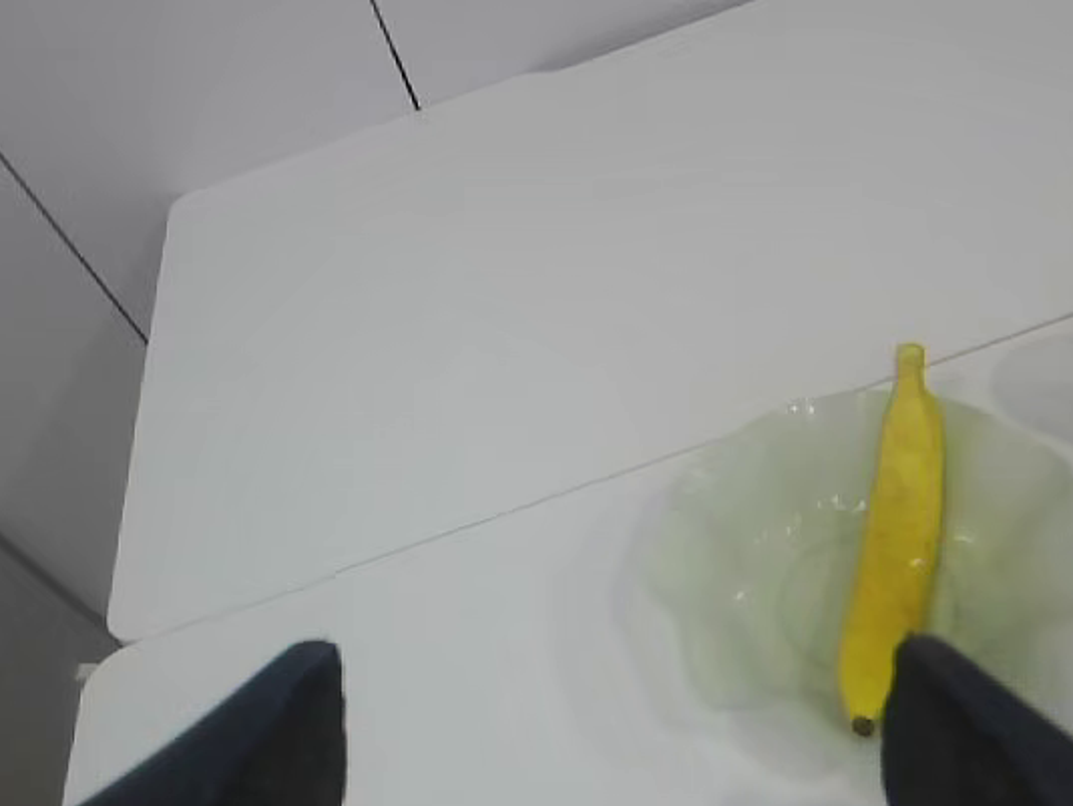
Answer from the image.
how wide would u say the banana at <895, 535> is
[A] 14.2 cm
[B] 7.4 cm
[C] 2.0 cm
[D] 3.9 cm
[D]
Estimate how far the plate at <752, 585> lies from the banana at <895, 535> in the physical scene.
[A] 13.3 cm
[B] 8.4 cm
[B]
what depth is the plate at <752, 585> at
[A] 37.1 cm
[B] 55.3 cm
[B]
